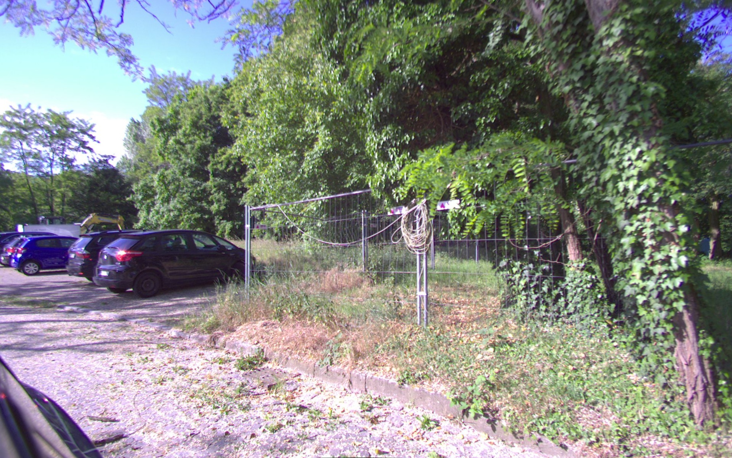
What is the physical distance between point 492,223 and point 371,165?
10.8 metres

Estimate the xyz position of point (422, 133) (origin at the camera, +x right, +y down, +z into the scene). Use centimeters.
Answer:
(70, -102, 425)

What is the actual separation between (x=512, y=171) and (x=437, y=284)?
21.4 feet

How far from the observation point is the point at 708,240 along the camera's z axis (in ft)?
6.86

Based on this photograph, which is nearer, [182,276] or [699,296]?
[699,296]

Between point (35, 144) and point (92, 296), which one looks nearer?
point (92, 296)

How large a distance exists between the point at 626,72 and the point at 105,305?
9.66m

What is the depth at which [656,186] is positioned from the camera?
7.14 ft

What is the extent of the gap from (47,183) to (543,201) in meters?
53.8

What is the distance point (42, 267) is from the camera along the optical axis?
1469cm

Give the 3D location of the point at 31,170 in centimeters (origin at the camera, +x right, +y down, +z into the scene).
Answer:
(-3812, -643, 4412)

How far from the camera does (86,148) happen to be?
150 feet

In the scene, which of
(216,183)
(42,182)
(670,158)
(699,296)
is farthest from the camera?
(42,182)

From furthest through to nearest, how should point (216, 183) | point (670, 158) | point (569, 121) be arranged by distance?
point (216, 183)
point (569, 121)
point (670, 158)

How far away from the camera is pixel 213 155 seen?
30.4 meters

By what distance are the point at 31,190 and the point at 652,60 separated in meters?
56.6

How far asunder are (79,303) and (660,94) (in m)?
10.4

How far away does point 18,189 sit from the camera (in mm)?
42183

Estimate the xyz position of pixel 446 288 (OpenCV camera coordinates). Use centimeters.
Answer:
(195, 133, 863)

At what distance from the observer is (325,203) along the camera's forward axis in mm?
15561

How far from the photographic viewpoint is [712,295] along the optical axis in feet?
26.0

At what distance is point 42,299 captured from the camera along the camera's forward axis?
29.7 ft

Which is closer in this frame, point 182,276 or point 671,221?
point 671,221
